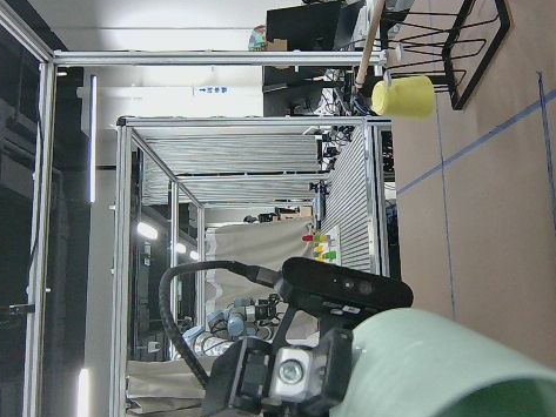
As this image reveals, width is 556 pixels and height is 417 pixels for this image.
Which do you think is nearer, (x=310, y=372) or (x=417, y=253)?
(x=310, y=372)

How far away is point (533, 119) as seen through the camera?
2.236 ft

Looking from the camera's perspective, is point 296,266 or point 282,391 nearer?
point 282,391

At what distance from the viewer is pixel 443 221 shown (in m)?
1.06

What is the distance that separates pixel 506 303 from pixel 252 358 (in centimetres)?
64.2

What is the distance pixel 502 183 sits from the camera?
0.78 m

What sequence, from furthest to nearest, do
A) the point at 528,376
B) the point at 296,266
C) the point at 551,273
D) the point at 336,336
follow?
the point at 551,273
the point at 296,266
the point at 336,336
the point at 528,376

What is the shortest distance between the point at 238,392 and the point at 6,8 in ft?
3.79

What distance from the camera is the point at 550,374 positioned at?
0.652 ft

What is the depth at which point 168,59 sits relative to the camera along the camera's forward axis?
1496mm

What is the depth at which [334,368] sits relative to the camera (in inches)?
8.87

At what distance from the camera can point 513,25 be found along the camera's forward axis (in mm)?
720

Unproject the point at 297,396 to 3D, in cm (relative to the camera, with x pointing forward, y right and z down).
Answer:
(23.5, 0.9, 8.0)

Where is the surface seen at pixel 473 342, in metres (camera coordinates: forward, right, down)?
(0.213, 0.077, 0.053)

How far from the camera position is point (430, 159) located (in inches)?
44.39

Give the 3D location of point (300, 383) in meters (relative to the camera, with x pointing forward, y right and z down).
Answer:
(0.236, 0.010, 0.075)

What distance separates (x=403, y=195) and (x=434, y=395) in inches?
48.01

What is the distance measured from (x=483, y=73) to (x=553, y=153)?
0.24 meters

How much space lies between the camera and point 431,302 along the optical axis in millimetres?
1171

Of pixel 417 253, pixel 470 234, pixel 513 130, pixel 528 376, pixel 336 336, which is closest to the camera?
pixel 528 376

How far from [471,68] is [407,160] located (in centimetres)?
47.8

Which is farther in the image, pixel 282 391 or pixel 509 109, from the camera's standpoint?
pixel 509 109

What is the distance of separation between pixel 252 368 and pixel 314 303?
0.334 ft
